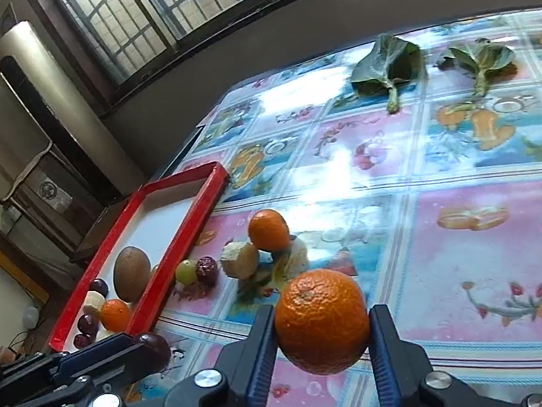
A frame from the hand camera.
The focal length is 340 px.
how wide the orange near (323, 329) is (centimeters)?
2.9 centimeters.
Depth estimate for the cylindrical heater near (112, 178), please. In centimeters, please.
168.6 centimeters.
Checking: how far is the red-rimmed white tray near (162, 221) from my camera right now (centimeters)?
43.7 centimeters.
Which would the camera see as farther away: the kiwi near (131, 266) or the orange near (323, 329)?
The kiwi.
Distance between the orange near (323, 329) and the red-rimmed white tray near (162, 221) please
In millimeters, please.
406 millimeters.
